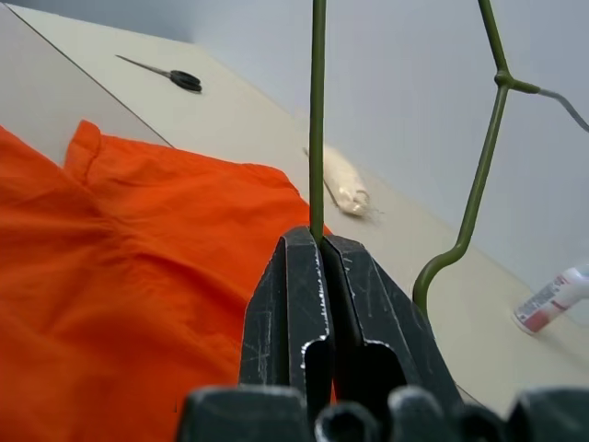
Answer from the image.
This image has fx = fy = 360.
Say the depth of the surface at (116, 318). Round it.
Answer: In camera coordinates, the surface at (116, 318) has a depth of 8in.
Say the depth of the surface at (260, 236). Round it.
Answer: In camera coordinates, the surface at (260, 236) has a depth of 14in.
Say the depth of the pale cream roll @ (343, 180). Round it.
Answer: In camera coordinates, the pale cream roll @ (343, 180) has a depth of 22in.
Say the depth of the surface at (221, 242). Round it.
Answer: In camera coordinates, the surface at (221, 242) has a depth of 12in.
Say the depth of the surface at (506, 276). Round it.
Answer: In camera coordinates, the surface at (506, 276) has a depth of 25in.
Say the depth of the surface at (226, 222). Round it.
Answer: In camera coordinates, the surface at (226, 222) has a depth of 13in.
